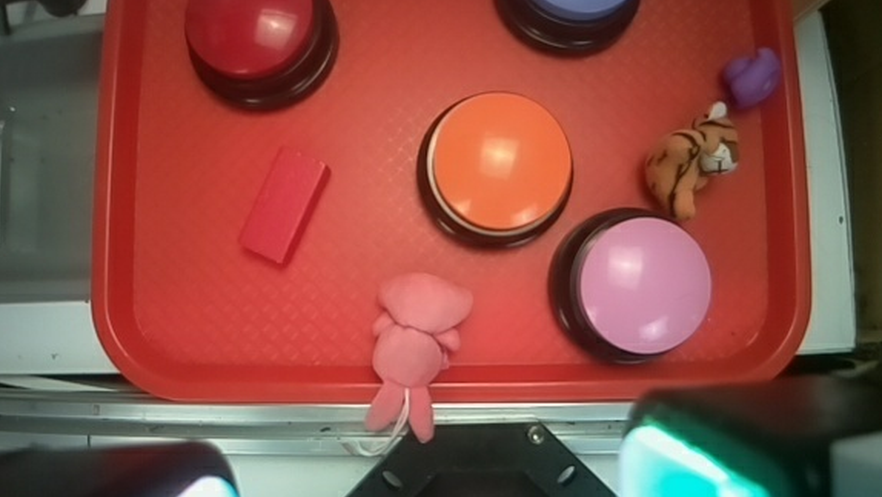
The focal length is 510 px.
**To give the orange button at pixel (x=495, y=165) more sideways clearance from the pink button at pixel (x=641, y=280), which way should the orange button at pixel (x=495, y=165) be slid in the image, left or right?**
Left

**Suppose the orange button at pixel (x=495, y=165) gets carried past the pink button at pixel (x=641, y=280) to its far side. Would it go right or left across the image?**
Right

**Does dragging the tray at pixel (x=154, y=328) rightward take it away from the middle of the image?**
No

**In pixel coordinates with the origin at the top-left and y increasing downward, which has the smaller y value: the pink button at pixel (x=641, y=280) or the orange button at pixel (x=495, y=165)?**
The orange button

